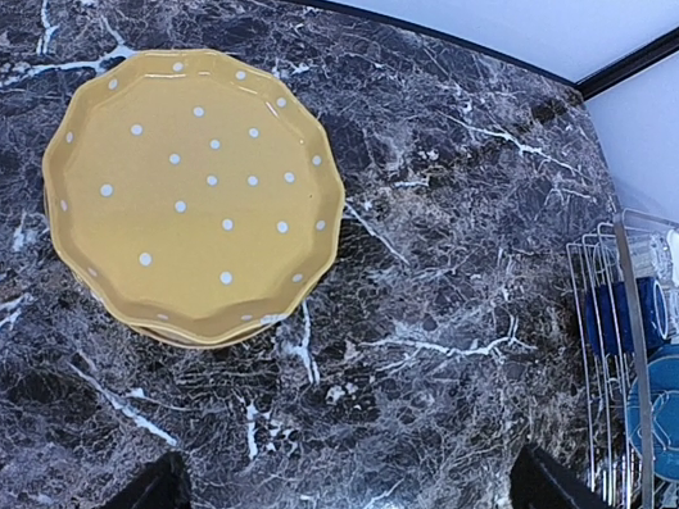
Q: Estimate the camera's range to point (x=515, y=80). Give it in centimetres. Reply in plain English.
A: In this image, the depth of point (x=515, y=80) is roughly 57.1 centimetres.
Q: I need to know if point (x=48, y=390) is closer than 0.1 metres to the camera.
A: nope
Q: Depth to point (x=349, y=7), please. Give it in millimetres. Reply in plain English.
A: Point (x=349, y=7) lies at roughly 429 millimetres from the camera.
